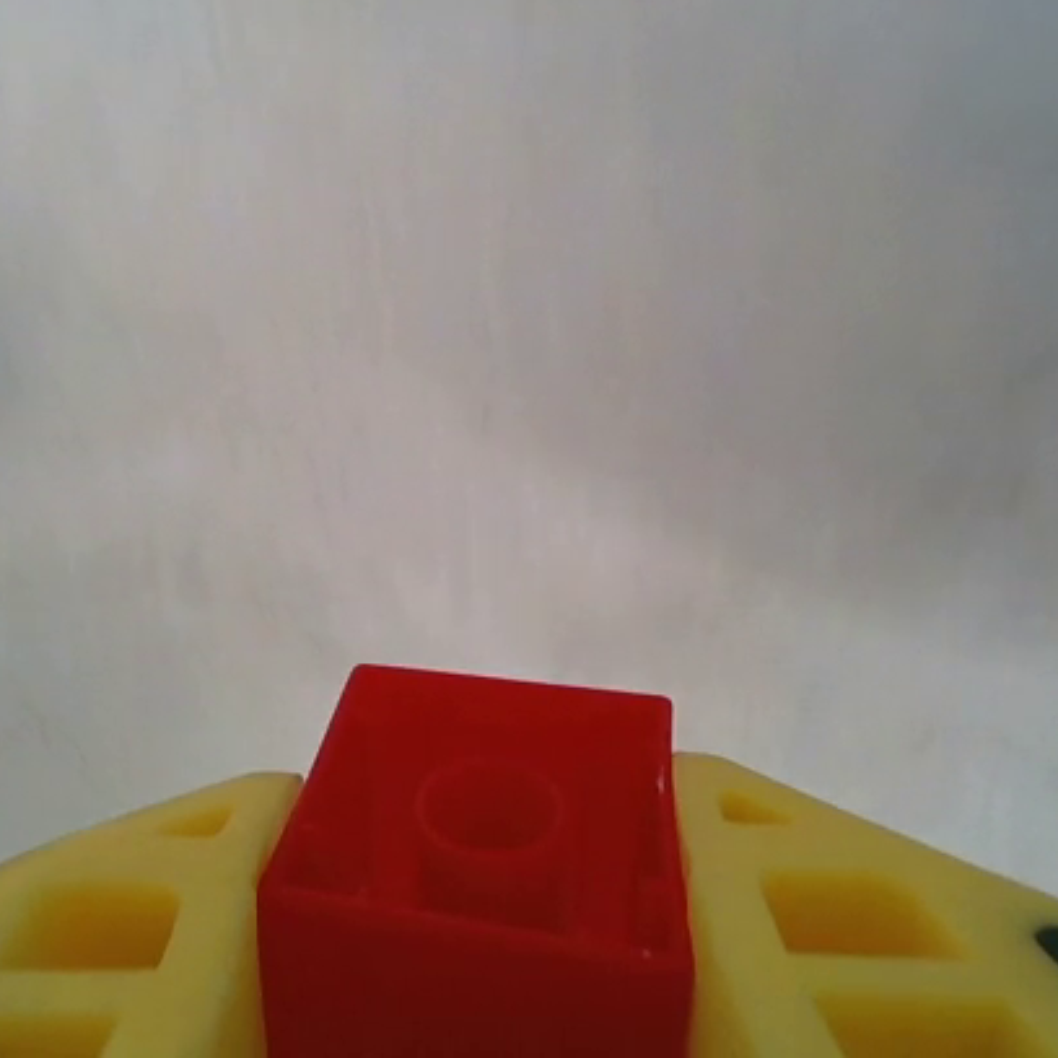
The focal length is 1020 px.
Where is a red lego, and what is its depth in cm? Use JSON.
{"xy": [473, 882], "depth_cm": 7.2}
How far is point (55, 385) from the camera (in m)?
0.227
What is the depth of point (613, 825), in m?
0.078
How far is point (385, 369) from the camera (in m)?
0.208
